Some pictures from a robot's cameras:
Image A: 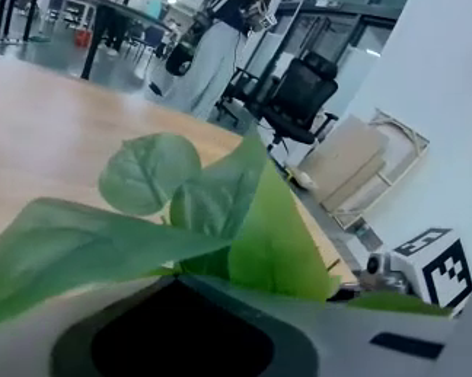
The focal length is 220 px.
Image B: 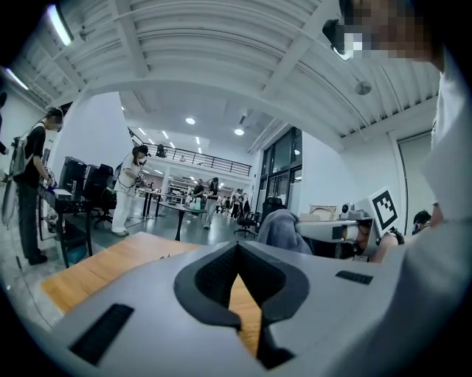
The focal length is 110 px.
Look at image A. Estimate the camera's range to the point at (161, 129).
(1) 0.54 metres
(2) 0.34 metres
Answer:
1
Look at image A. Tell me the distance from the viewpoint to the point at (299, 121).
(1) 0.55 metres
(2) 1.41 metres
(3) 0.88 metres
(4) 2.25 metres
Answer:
4
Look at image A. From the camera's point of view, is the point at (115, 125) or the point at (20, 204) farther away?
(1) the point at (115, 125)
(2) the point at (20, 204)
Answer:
1
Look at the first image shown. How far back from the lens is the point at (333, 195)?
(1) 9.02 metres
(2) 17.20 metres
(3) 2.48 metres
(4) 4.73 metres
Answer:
3
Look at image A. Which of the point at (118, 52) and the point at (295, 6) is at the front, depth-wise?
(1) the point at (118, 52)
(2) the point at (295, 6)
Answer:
1
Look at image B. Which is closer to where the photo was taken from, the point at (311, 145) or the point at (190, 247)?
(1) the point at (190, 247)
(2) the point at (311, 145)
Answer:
1
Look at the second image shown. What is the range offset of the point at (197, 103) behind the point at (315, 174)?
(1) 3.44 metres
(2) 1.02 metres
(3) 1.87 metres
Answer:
3
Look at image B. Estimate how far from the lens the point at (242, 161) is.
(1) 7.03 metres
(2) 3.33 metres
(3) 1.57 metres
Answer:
1
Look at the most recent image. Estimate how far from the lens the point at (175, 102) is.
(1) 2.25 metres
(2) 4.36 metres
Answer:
2
